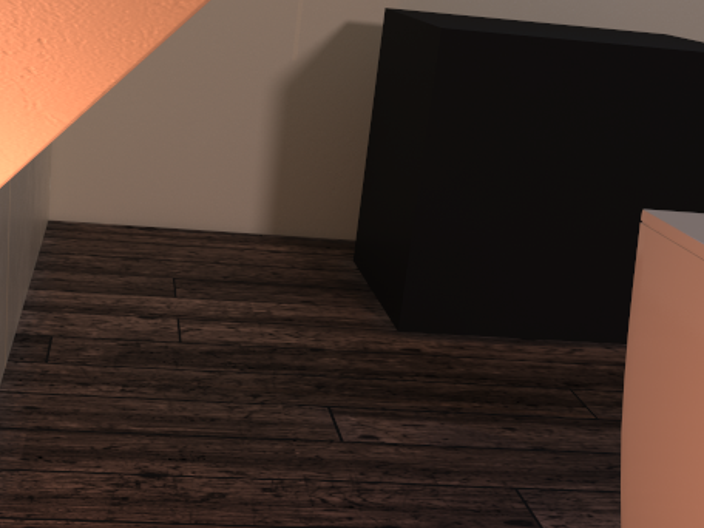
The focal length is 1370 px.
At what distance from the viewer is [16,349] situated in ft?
10.1

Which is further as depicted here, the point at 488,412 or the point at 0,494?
the point at 488,412

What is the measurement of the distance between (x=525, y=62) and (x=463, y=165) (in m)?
0.29

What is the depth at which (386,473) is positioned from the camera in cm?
257

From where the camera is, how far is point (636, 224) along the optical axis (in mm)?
3570

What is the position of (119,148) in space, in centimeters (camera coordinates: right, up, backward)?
(-75, 37, -443)

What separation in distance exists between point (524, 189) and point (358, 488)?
1.25 meters

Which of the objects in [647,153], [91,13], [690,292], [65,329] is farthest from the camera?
[647,153]

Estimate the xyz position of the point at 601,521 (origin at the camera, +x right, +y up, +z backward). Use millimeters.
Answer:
(452, -465, -2451)

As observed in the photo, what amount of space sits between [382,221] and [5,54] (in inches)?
116

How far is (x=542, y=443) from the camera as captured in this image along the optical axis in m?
2.83

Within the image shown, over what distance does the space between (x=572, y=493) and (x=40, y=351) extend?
4.14ft

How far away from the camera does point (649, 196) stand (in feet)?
11.7

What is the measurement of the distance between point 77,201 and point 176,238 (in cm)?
36

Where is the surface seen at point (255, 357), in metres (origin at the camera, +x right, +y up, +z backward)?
(-0.23, -0.22, -3.21)

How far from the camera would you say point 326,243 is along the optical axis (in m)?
4.54

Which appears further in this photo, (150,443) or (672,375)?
(150,443)

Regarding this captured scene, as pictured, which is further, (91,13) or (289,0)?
(289,0)

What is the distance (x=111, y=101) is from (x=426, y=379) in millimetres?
1717

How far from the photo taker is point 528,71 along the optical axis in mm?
3420

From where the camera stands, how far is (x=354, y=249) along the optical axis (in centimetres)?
449

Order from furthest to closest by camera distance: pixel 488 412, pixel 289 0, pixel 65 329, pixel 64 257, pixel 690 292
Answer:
pixel 289 0 → pixel 64 257 → pixel 65 329 → pixel 488 412 → pixel 690 292

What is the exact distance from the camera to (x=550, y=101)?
11.3 ft
